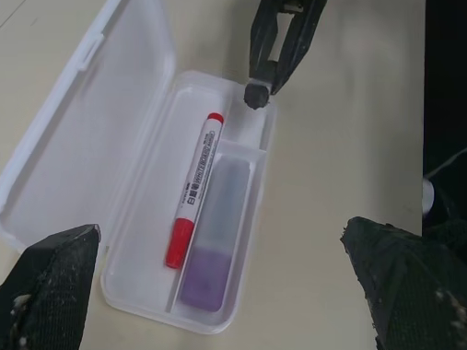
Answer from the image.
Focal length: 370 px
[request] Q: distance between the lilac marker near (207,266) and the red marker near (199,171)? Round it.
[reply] Just about 7 centimetres.
